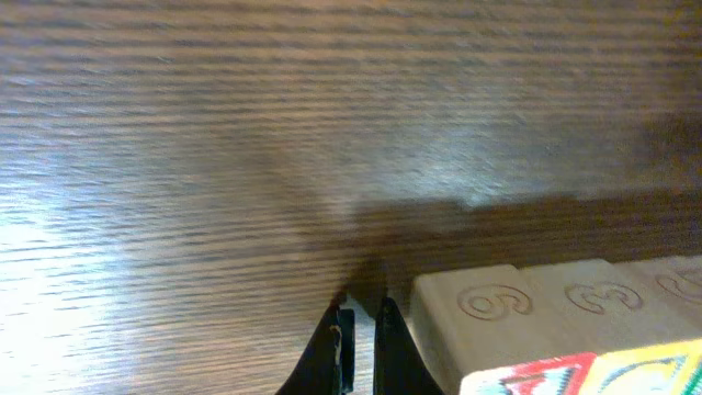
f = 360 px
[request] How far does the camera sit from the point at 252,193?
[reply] Estimated at 0.077 metres.
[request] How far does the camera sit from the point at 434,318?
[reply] Estimated at 0.085 metres.
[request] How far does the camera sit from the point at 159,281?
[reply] Estimated at 0.083 metres.
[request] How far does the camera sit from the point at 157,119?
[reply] Estimated at 0.067 metres.
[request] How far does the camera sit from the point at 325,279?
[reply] Estimated at 0.091 metres.
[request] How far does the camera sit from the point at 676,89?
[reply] Estimated at 0.084 metres.
